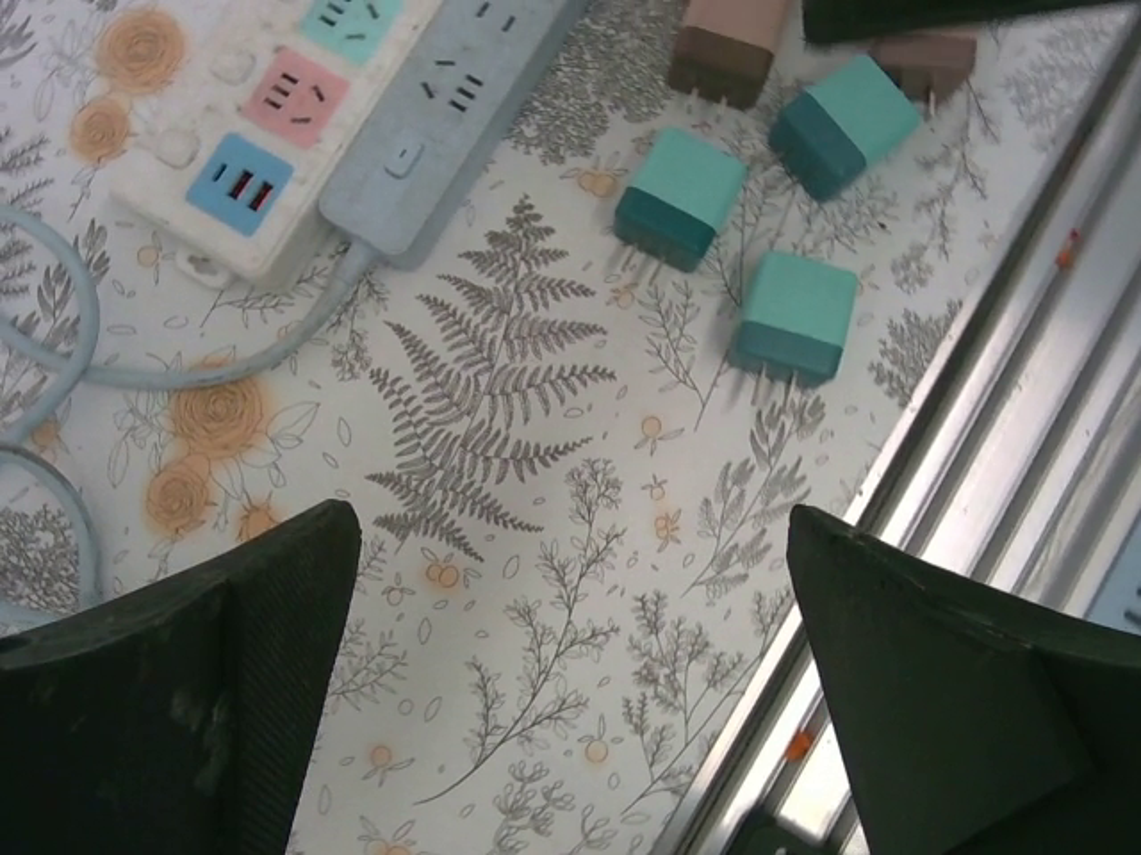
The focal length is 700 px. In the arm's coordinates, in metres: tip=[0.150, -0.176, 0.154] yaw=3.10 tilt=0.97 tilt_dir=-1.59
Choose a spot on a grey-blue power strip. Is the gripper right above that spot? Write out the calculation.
Grey-blue power strip: pixel (450, 105)
Where the gripper would land: (585, 509)
Offset right in the picture ≈ -0.055 m
Offset up in the picture ≈ 0.165 m
Picture right, in the arm's axes = (cos(yaw), sin(yaw)) = (cos(3.10), sin(3.10)) = (-0.999, 0.042)
Picture up, in the arm's axes = (-sin(yaw), cos(yaw)) = (-0.042, -0.999)
Move = offset right · picture right + offset up · picture up = -0.055 · (-0.999, 0.042) + 0.165 · (-0.042, -0.999) = (0.048, -0.167) m
New position = tip + move = (0.150, -0.176) + (0.048, -0.167) = (0.198, -0.343) m
Distance to move = √(0.048² + (-0.167)²) = 0.174 m
Lined up (within 0.02 m)? 0.174 ≥ 0.02, so no
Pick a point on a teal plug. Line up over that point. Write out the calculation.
Teal plug: pixel (674, 205)
Where the gripper would land: (585, 509)
Offset right in the picture ≈ 0.036 m
Offset up in the picture ≈ 0.122 m
Picture right, in the arm's axes = (cos(yaw), sin(yaw)) = (cos(3.10), sin(3.10)) = (-0.999, 0.042)
Picture up, in the arm's axes = (-sin(yaw), cos(yaw)) = (-0.042, -0.999)
Move = offset right · picture right + offset up · picture up = 0.036 · (-0.999, 0.042) + 0.122 · (-0.042, -0.999) = (-0.041, -0.120) m
New position = tip + move = (0.150, -0.176) + (-0.041, -0.120) = (0.109, -0.296) m
Distance to move = √((-0.041)² + (-0.120)²) = 0.127 m
Already lined up (within 0.02 m)? 0.127 ≥ 0.02, so no
